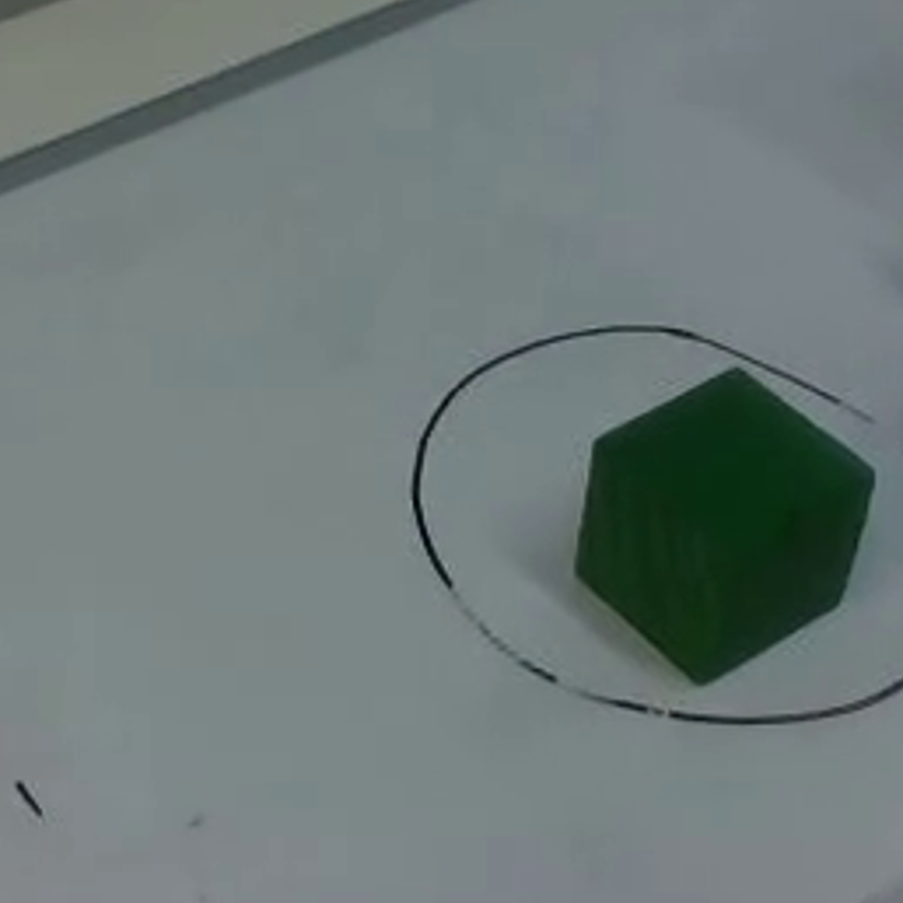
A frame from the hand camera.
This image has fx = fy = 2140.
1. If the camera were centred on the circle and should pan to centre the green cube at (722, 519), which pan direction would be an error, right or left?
left
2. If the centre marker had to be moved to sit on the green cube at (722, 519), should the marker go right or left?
right
